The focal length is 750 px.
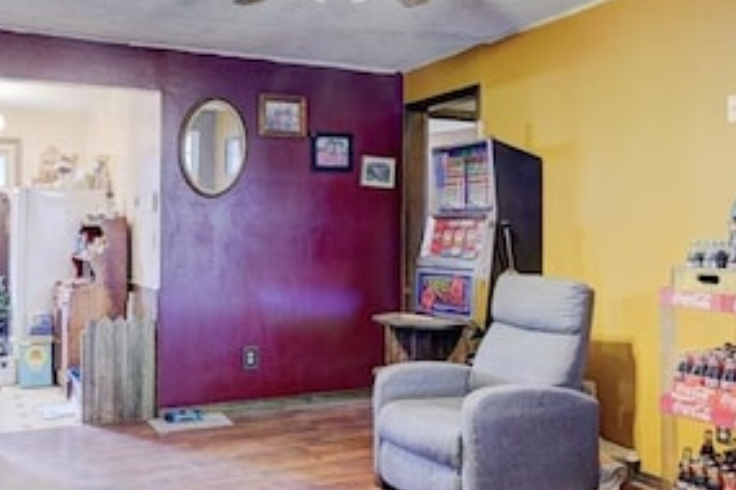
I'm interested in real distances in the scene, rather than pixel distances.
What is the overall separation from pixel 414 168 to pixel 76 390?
2921 mm

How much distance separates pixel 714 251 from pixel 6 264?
19.3 ft

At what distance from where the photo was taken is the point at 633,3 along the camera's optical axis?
12.3 feet

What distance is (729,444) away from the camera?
3.17 m

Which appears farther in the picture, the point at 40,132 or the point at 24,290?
the point at 40,132

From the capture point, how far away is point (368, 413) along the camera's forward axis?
5.01 metres

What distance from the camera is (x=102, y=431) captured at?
14.3ft

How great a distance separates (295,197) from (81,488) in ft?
8.22

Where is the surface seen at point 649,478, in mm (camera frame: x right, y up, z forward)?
(1319, -1109, 3664)

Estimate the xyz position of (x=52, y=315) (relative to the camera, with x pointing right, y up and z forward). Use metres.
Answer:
(-2.49, -0.56, 5.76)

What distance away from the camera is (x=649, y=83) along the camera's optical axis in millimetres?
3694

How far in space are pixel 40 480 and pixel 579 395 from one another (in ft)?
8.22

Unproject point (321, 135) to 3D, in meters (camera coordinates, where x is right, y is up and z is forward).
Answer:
(-0.34, 0.77, 5.34)

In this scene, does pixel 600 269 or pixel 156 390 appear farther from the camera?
pixel 156 390

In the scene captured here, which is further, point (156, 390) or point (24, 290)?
point (24, 290)

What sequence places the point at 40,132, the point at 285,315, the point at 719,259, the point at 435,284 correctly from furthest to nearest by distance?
the point at 40,132, the point at 285,315, the point at 435,284, the point at 719,259

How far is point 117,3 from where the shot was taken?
3830 mm

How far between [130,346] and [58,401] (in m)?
0.94

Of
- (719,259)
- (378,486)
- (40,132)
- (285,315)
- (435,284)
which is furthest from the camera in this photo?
(40,132)

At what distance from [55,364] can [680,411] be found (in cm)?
454

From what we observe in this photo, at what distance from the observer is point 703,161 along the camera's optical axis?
346cm

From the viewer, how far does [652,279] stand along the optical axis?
3.69m

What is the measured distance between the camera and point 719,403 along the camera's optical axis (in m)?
2.76
